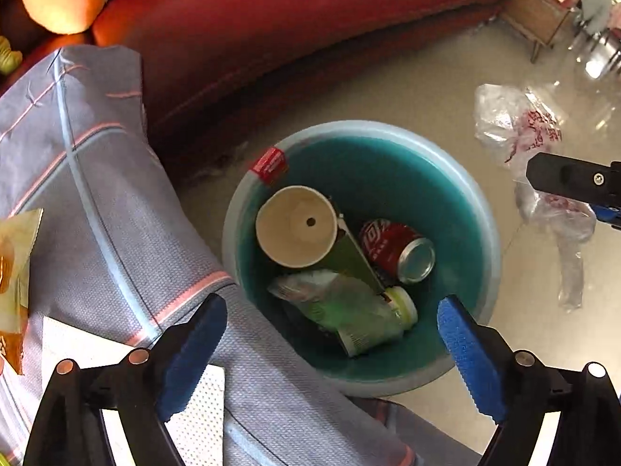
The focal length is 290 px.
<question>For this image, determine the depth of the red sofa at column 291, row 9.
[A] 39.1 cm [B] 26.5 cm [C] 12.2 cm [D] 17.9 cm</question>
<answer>[A]</answer>
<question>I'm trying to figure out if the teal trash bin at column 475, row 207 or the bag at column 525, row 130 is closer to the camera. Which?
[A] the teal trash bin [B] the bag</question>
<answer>[B]</answer>
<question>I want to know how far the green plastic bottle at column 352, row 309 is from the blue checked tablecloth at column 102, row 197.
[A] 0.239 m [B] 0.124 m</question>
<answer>[A]</answer>
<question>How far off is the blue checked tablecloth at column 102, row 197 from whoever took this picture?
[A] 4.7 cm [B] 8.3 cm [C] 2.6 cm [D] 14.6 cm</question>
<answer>[D]</answer>
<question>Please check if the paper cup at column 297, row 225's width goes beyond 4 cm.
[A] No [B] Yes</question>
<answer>[B]</answer>
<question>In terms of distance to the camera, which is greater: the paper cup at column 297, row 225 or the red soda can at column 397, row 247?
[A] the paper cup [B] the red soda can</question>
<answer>[B]</answer>
